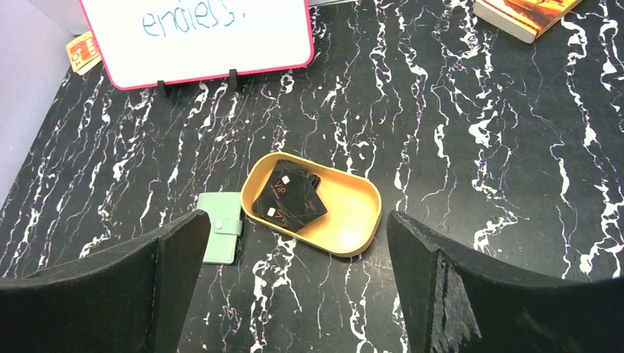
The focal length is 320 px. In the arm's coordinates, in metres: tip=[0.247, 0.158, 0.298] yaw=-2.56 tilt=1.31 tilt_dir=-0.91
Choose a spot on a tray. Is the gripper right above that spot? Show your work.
Tray: pixel (341, 233)
Where the gripper would land: (369, 284)
Offset right in the image ≈ -0.032 m
Offset up in the image ≈ 0.066 m
Image right, in the arm's axes = (cos(yaw), sin(yaw)) = (cos(-2.56), sin(-2.56)) = (-0.836, -0.549)
Image up, in the arm's axes = (-sin(yaw), cos(yaw)) = (0.549, -0.836)
Move = offset right × image right + offset up × image up = -0.032 × (-0.836, -0.549) + 0.066 × (0.549, -0.836) = (0.063, -0.038) m
New position = tip + move = (0.247, 0.158) + (0.063, -0.038) = (0.310, 0.120) m
Length of the move = √(0.063² + (-0.038)²) = 0.074 m
Lined up (within 0.02 m)? 0.074 ≥ 0.02, so no
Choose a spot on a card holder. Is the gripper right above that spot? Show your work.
Card holder: pixel (219, 204)
Where the gripper would land: (369, 284)
Offset right in the image ≈ -0.210 m
Offset up in the image ≈ 0.120 m
Image right, in the arm's axes = (cos(yaw), sin(yaw)) = (cos(-2.56), sin(-2.56)) = (-0.836, -0.549)
Image up, in the arm's axes = (-sin(yaw), cos(yaw)) = (0.549, -0.836)
Move = offset right × image right + offset up × image up = -0.210 × (-0.836, -0.549) + 0.120 × (0.549, -0.836) = (0.241, 0.015) m
New position = tip + move = (0.247, 0.158) + (0.241, 0.015) = (0.488, 0.173) m
Length of the move = √(0.241² + 0.015²) = 0.241 m
Lined up (within 0.02 m)? 0.241 ≥ 0.02, so no
